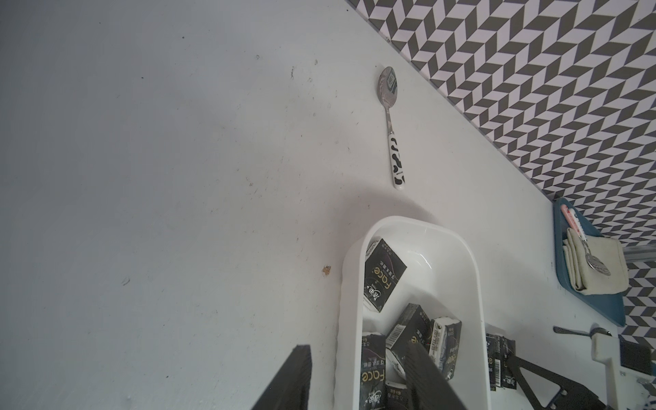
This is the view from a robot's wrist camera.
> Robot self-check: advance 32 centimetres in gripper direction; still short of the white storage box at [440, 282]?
nope
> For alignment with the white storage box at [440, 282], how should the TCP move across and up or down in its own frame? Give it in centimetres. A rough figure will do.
The gripper should go 14 centimetres right and 13 centimetres down.
